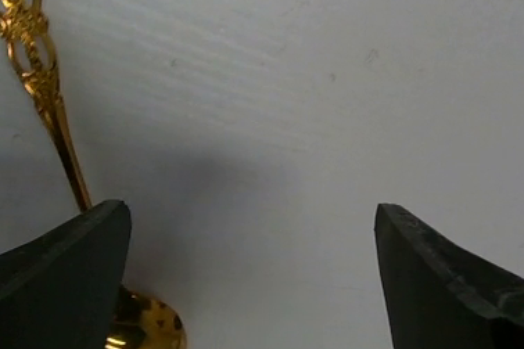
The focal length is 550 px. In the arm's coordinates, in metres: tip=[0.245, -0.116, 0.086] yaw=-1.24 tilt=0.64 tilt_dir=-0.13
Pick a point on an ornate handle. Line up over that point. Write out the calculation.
Ornate handle: pixel (22, 24)
Spot straight below the gripper: (197, 137)
Gap right in the image ≈ -0.059 m
Gap up in the image ≈ 0.047 m
Image right, in the arm's axes = (cos(yaw), sin(yaw)) = (cos(-1.24), sin(-1.24)) = (0.325, -0.946)
Image up, in the arm's axes = (-sin(yaw), cos(yaw)) = (0.946, 0.325)
Move = gap right × image right + gap up × image up = -0.059 × (0.325, -0.946) + 0.047 × (0.946, 0.325) = (0.025, 0.071) m
New position = tip + move = (0.245, -0.116) + (0.025, 0.071) = (0.270, -0.045) m
Length of the move = √(0.025² + 0.071²) = 0.075 m
Lined up before moving (within 0.02 m)? 0.075 ≥ 0.02, so no
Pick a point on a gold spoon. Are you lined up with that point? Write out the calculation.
Gold spoon: pixel (146, 345)
Spot straight below the gripper: (197, 137)
Gap right in the image ≈ -0.028 m
Gap up in the image ≈ -0.090 m
Image right, in the arm's axes = (cos(yaw), sin(yaw)) = (cos(-1.24), sin(-1.24)) = (0.325, -0.946)
Image up, in the arm's axes = (-sin(yaw), cos(yaw)) = (0.946, 0.325)
Move = gap right × image right + gap up × image up = -0.028 × (0.325, -0.946) + (-0.090) × (0.946, 0.325) = (-0.094, -0.003) m
New position = tip + move = (0.245, -0.116) + (-0.094, -0.003) = (0.151, -0.119) m
Length of the move = √((-0.094)² + (-0.003)²) = 0.094 m
Lined up (within 0.02 m)? 0.094 ≥ 0.02, so no
